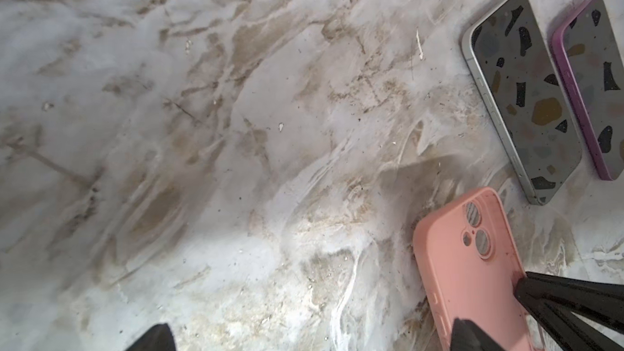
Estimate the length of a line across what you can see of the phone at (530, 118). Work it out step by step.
Physical size ~ 14.4 cm
Endpoints: (490, 13), (558, 188)
Size in pixels = sqrt((558 - 490)**2 + (188 - 13)**2) = 188 px
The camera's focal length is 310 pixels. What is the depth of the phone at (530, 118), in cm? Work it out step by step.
Depth = focal length * physical size / size in pixels = 310 * 14.4 / 188 = 23.7 cm
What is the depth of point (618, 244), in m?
0.302
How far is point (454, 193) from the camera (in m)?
0.220
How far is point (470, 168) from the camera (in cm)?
22.6
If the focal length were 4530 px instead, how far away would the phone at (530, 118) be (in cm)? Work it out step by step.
Depth = focal length * physical size / size in pixels = 4530 * 14.4 / 188 = 347.0 cm
